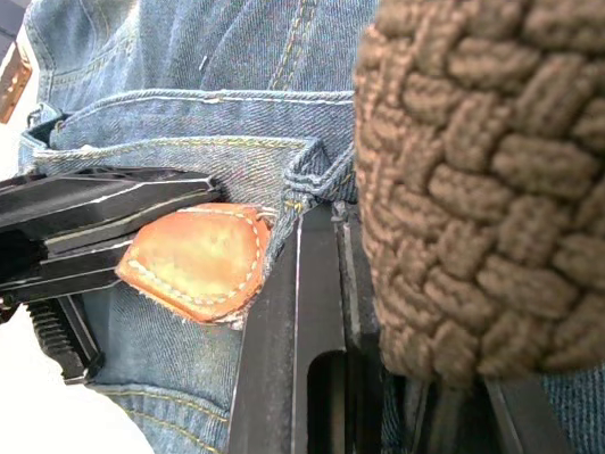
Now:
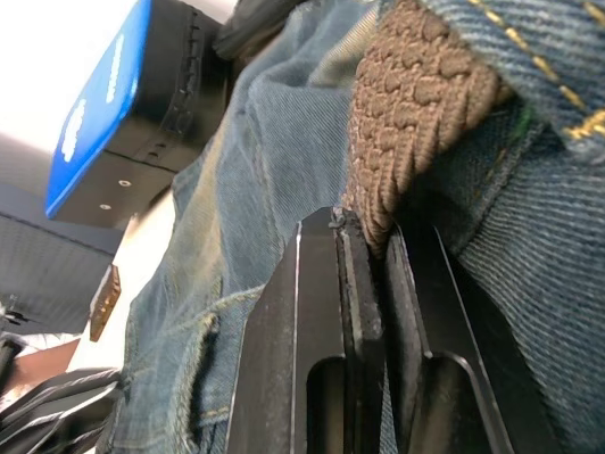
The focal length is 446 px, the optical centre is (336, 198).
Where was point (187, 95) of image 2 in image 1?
out of view
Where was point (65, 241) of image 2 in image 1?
out of view
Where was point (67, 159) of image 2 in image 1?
out of view
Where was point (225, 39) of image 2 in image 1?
out of view
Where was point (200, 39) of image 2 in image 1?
out of view
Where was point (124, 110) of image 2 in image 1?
out of view
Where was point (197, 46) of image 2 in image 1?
out of view
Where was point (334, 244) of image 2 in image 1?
on the gripper
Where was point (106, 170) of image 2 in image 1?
out of view
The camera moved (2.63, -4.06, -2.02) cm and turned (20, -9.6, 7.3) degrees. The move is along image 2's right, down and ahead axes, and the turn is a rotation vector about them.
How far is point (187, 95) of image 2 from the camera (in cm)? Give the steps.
Match in image 1: out of view, so can't triangulate
Depth ~ 45.2 cm
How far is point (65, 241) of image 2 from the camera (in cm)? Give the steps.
Match in image 1: out of view, so can't triangulate
Depth ~ 85.2 cm
